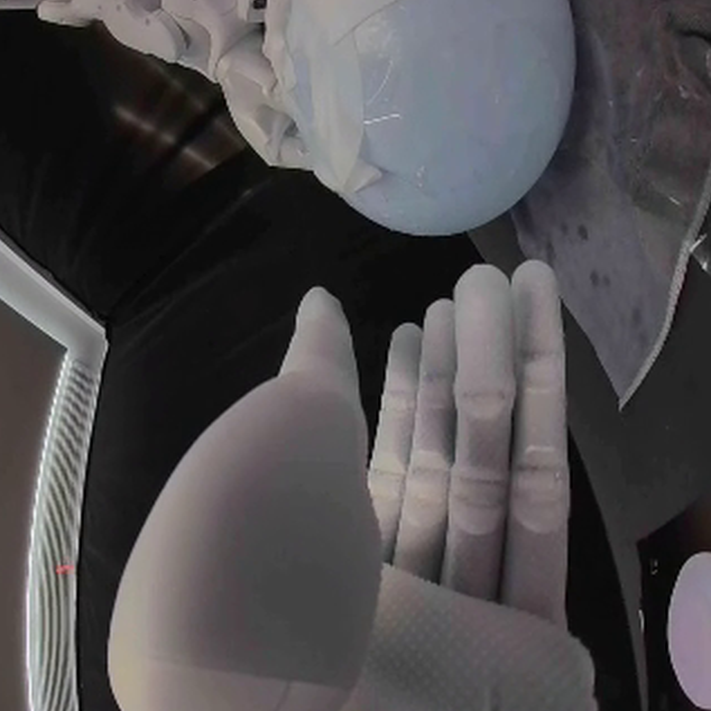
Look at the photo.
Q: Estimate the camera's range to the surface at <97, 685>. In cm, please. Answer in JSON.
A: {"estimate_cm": 62.7}
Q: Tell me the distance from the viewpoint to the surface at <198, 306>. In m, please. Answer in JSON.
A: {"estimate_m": 1.100}
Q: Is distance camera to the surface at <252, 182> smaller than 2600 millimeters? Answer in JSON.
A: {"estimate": true}
